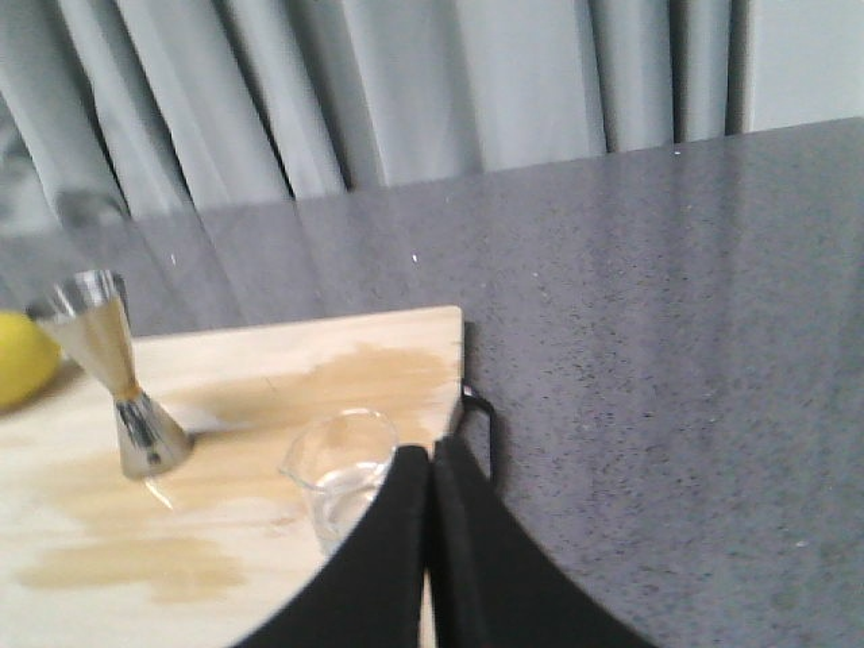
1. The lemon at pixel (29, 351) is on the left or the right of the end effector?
left
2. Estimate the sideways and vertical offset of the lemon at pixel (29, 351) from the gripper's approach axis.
left: 26.9 cm, then down: 11.2 cm
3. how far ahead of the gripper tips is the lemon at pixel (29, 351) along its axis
31.3 cm
